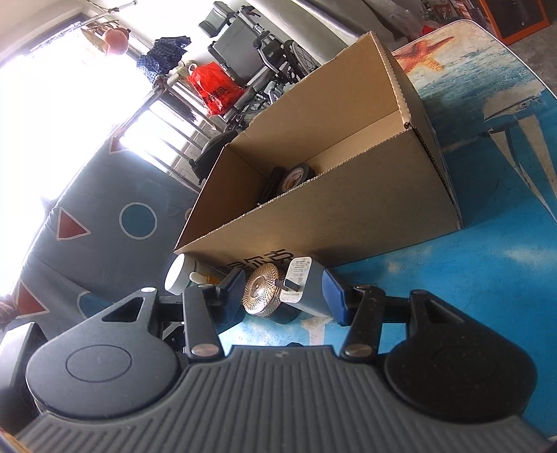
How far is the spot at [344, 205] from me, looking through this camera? 177 millimeters
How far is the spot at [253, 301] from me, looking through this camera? 255 millimeters
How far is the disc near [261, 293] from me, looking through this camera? 252 millimeters
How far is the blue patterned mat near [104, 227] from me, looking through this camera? 1146 millimeters
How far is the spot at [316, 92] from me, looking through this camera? 327 millimeters
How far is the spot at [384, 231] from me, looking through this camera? 195 millimeters
